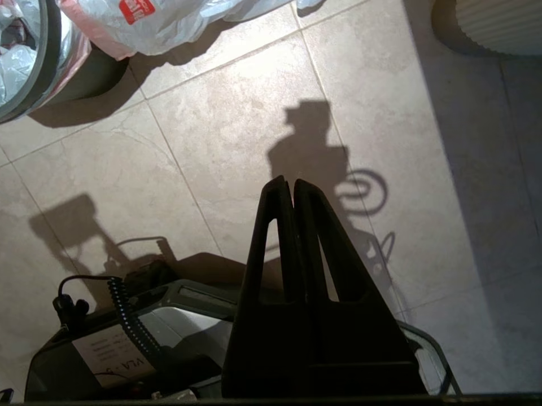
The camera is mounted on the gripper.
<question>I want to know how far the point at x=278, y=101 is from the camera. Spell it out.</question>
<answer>sixty-seven centimetres</answer>
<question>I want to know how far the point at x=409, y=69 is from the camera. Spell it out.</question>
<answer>sixty-six centimetres</answer>
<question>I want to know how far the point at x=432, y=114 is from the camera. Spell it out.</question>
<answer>sixty-eight centimetres</answer>
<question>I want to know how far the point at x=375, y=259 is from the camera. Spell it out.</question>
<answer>seventy-six centimetres</answer>
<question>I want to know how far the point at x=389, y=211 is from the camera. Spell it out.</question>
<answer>seventy-three centimetres</answer>
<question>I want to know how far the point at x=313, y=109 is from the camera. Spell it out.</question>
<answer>sixty-eight centimetres</answer>
